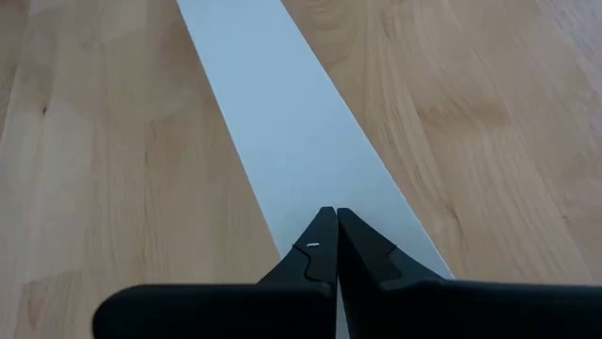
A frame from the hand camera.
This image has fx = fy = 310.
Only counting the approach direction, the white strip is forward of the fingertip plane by 9 millimeters.
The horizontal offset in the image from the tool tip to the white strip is 5 millimeters right.
